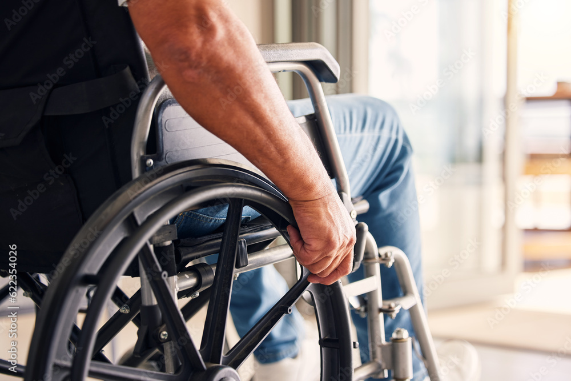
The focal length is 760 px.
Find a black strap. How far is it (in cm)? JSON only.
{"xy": [91, 93], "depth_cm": 98.7}
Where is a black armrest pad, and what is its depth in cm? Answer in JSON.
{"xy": [304, 55], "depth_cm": 114.3}
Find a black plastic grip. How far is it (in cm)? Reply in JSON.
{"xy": [359, 245], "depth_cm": 123.5}
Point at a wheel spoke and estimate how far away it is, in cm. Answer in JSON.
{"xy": [222, 286], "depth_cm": 105.3}
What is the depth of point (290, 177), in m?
1.024
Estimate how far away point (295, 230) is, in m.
1.097
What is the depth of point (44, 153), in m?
1.006
